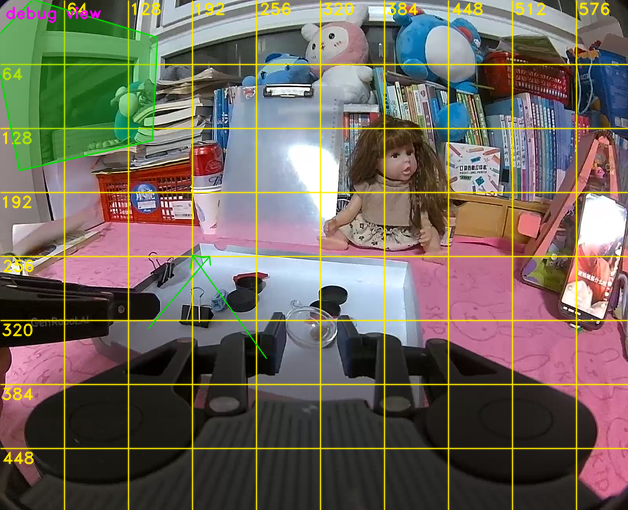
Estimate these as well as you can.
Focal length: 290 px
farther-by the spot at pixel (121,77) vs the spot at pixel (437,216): 22 centimetres
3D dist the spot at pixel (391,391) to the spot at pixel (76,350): 33 centimetres
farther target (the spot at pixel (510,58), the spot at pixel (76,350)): the spot at pixel (510,58)
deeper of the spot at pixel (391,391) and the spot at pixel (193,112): the spot at pixel (193,112)
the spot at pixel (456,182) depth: 50 centimetres
